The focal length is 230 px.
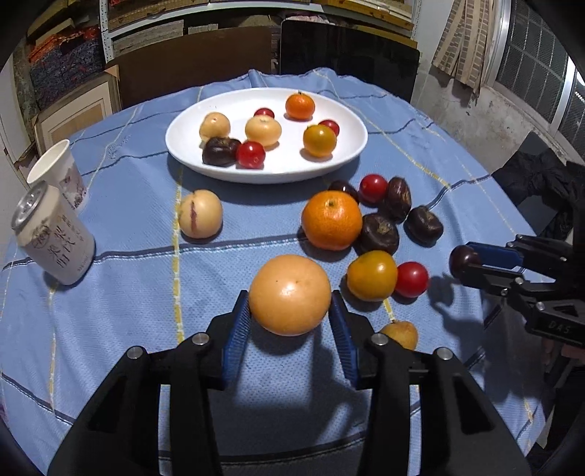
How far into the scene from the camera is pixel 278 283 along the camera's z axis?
0.10m

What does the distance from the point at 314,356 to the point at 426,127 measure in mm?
465

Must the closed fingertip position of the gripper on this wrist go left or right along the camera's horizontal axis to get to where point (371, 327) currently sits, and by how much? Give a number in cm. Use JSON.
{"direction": "right", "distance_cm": 3.5}

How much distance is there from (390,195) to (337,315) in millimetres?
144

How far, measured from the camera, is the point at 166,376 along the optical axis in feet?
0.20

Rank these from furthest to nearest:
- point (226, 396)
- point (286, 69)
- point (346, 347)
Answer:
1. point (286, 69)
2. point (226, 396)
3. point (346, 347)

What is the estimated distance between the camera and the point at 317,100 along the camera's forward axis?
0.31 meters

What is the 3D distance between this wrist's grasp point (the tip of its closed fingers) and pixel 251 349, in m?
0.04

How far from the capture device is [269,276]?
4.18 inches

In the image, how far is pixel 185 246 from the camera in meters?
0.17

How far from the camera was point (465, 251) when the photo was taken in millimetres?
131

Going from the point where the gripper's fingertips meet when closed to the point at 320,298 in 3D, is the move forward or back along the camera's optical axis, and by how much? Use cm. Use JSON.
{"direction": "back", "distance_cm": 2.8}

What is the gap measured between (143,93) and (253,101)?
1.00 meters

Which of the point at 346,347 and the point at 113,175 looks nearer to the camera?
the point at 346,347

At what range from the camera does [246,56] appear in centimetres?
87.0

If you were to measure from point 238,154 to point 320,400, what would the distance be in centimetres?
22.0

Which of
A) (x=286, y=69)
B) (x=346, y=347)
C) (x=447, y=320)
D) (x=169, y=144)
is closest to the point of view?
(x=346, y=347)

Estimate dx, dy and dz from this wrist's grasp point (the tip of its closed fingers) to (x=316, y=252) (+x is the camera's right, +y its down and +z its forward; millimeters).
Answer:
(22, -26, 52)

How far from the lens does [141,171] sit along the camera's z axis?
0.23m

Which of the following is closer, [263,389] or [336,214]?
[263,389]

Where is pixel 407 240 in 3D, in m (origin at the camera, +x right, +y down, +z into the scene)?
(0.116, -0.001, 0.200)

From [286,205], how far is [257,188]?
0.04m

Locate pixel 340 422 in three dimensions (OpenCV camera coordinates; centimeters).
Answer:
(3.3, 11.8, 10.9)

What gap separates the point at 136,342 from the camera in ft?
0.41

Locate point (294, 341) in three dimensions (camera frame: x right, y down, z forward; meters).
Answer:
(0.004, 0.067, 0.142)

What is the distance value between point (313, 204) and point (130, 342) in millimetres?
175

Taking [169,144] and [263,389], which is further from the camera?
[169,144]
